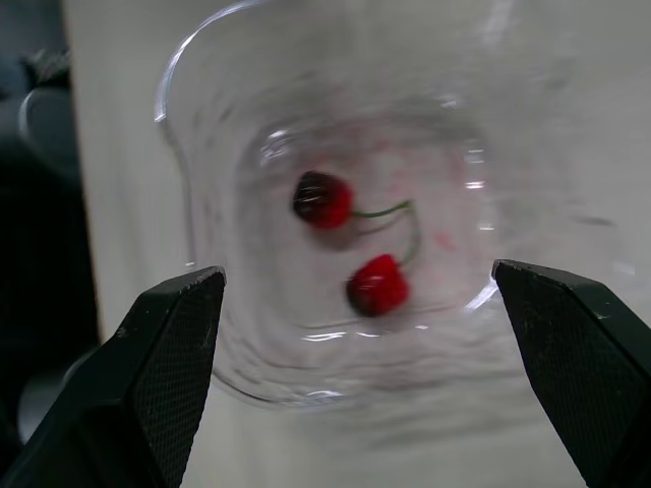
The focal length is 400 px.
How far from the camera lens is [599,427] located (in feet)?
0.211

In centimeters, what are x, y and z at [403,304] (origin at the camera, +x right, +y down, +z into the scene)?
(4.0, 3.1, 20.4)

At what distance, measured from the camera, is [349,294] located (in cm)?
19.7

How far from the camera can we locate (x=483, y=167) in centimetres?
21.1

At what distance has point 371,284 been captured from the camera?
7.44 inches

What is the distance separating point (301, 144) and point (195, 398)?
0.165 m

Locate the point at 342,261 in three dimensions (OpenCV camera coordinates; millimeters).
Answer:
(9, 10, 210)

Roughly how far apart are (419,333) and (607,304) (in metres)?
0.137

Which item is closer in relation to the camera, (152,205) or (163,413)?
(163,413)

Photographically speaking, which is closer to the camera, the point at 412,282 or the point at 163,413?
the point at 163,413

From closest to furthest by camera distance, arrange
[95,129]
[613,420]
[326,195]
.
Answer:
1. [613,420]
2. [326,195]
3. [95,129]

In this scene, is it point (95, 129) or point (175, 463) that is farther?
point (95, 129)

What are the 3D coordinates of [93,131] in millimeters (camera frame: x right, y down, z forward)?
(-133, -64, 226)

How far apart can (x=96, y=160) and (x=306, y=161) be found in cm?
12.0

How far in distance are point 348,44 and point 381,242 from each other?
0.371ft

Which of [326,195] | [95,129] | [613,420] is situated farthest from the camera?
[95,129]

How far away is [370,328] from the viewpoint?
0.667ft

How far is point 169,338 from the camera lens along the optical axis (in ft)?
0.221

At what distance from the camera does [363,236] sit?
211mm

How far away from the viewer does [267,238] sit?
213 millimetres

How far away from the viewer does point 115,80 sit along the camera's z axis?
0.228 metres

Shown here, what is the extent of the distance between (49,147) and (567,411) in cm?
36.8

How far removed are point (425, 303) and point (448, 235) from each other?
0.038 meters
